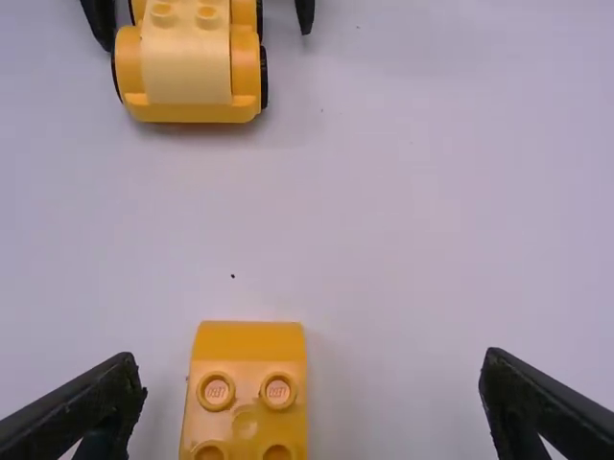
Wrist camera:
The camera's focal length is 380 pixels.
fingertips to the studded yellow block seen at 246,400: 0.02 m
